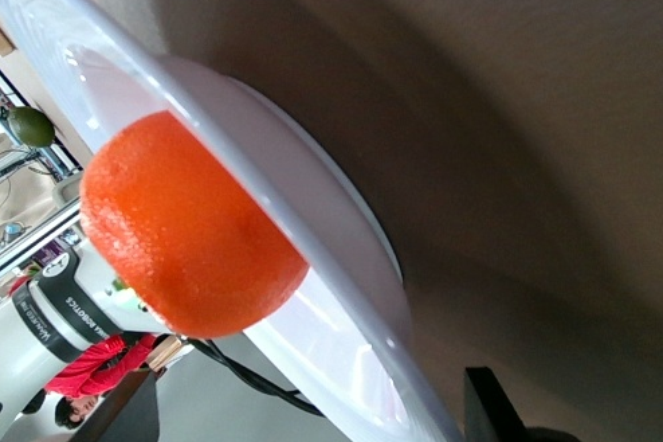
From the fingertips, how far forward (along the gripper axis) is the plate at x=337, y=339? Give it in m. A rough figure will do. 0.05 metres along the approach axis.
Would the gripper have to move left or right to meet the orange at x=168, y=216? Left, I think.
